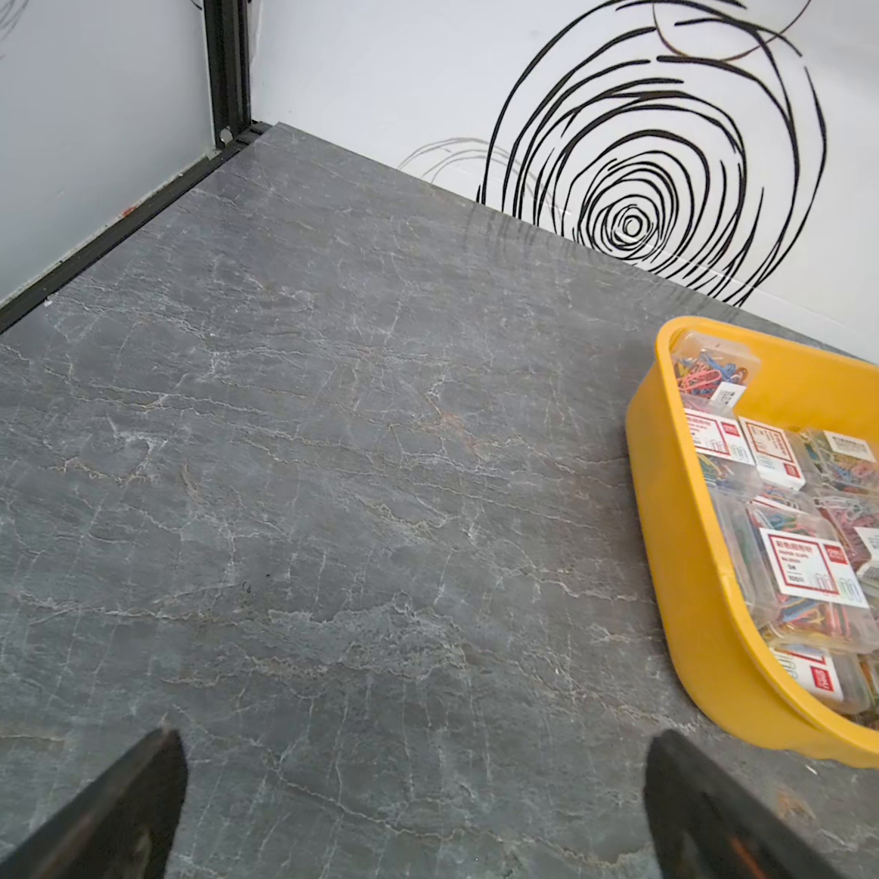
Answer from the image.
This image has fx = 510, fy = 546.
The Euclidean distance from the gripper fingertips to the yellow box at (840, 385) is 16.3 inches.
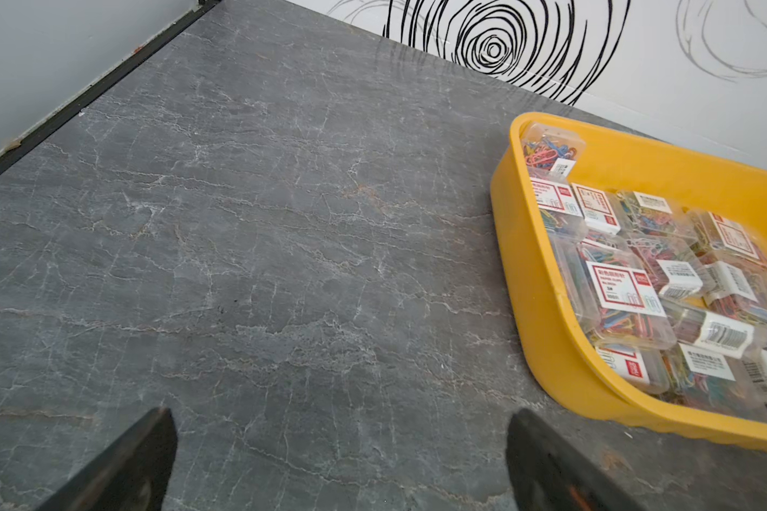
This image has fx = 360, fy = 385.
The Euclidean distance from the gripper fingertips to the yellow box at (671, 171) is 17.2 inches.
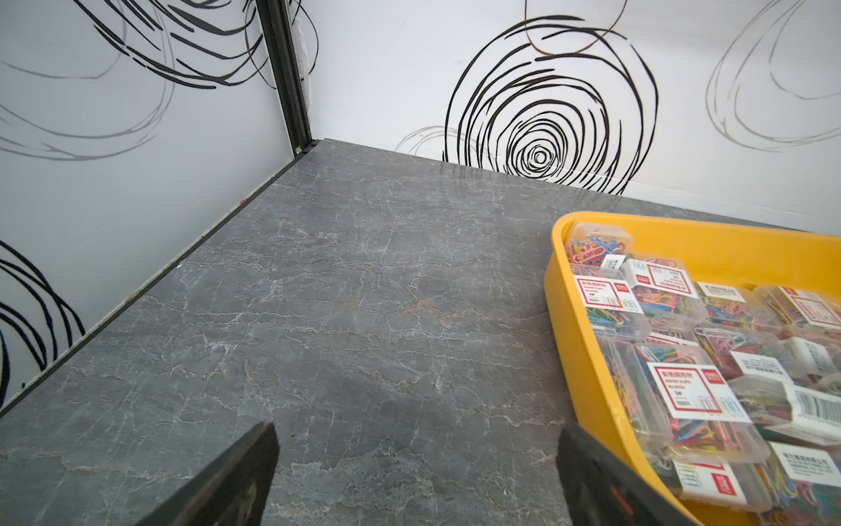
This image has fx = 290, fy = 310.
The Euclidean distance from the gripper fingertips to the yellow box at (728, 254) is 15.1 inches.
